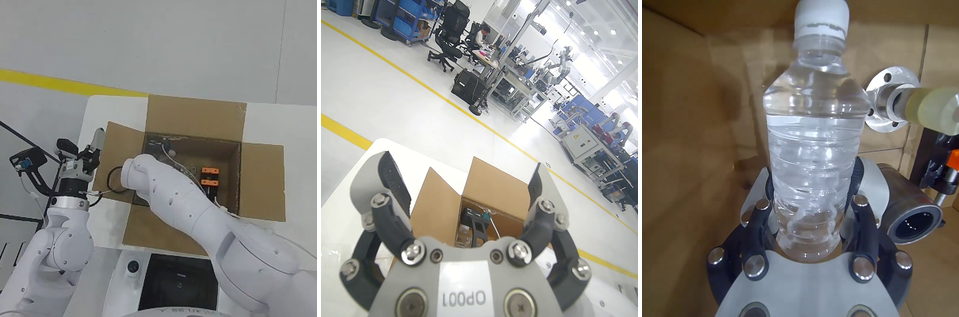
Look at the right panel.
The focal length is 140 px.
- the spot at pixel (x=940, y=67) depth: 12.4 centimetres
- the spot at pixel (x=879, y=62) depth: 12.5 centimetres
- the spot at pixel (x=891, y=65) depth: 12.6 centimetres
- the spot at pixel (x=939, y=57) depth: 12.1 centimetres
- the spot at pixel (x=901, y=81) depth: 12.9 centimetres
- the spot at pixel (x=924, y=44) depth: 11.7 centimetres
